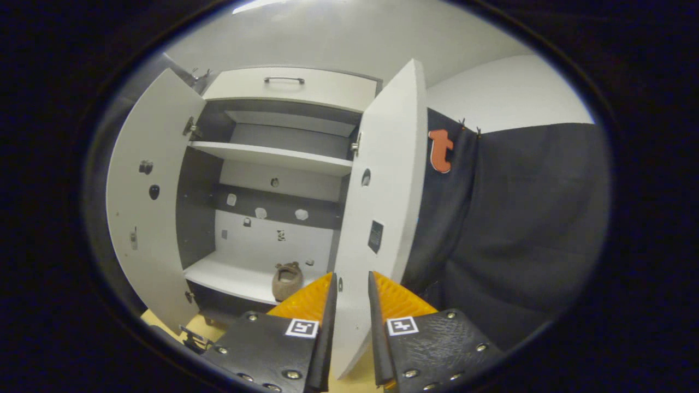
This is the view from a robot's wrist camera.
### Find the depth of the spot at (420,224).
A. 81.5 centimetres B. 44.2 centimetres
A

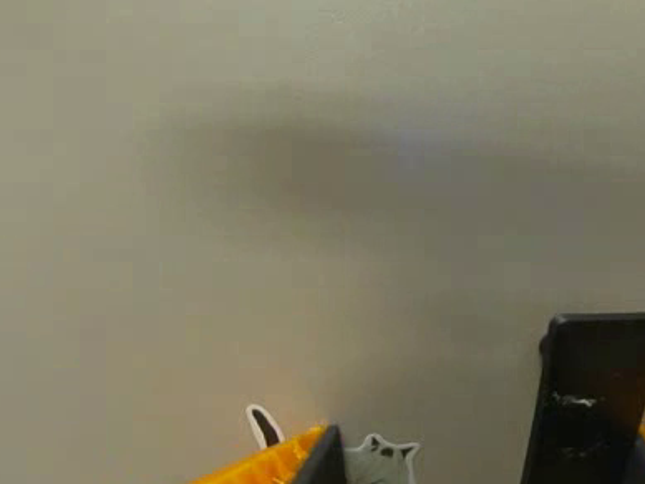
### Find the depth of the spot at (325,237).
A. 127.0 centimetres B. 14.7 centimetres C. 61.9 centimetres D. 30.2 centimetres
B

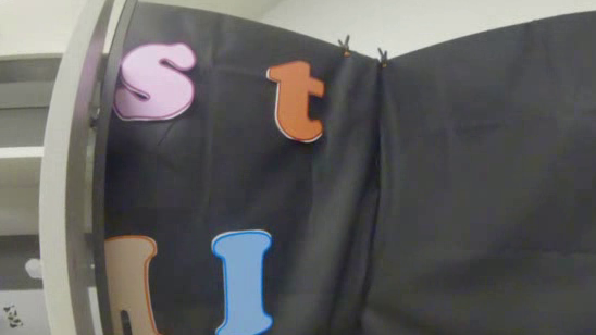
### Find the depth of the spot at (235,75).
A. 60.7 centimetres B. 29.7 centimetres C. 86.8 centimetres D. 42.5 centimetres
C

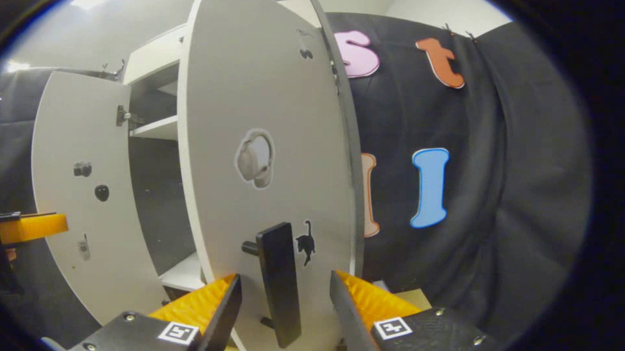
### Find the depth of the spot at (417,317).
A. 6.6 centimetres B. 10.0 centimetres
A

